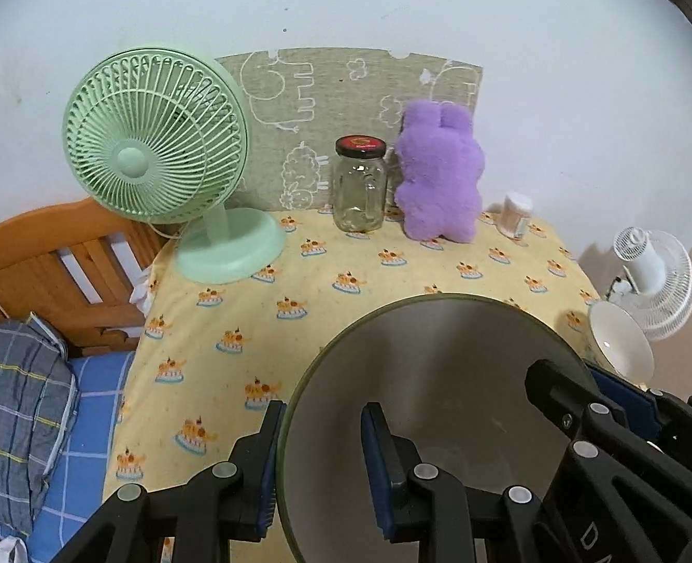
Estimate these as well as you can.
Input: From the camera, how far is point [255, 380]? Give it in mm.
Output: Approx. 307 mm.
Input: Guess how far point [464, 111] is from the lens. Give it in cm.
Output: Approx. 43.0 cm.
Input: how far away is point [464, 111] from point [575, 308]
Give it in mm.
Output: Approx. 345 mm.
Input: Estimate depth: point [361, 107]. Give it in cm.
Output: Approx. 44.1 cm.
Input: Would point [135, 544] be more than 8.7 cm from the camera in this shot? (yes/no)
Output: No.
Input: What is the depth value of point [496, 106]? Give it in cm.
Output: Approx. 44.1 cm.
